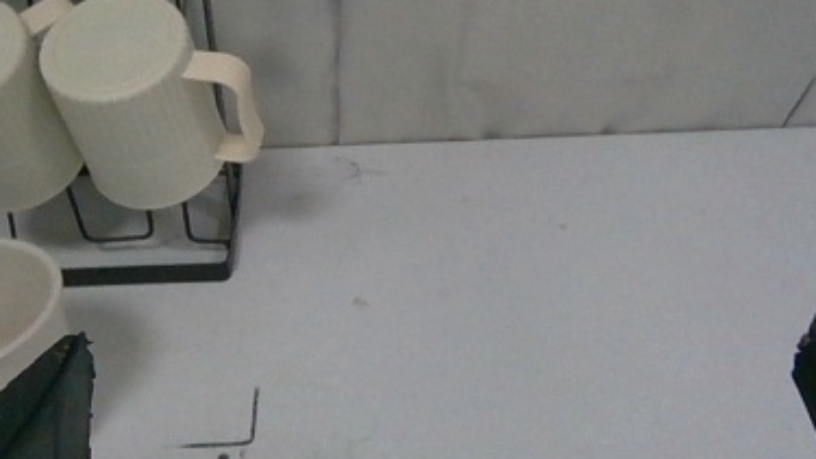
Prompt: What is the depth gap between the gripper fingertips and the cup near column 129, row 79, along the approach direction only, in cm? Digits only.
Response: 30.1

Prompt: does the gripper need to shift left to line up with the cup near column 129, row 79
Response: Yep

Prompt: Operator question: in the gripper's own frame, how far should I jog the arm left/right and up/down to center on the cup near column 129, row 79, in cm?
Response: left: 11.1, then down: 11.2

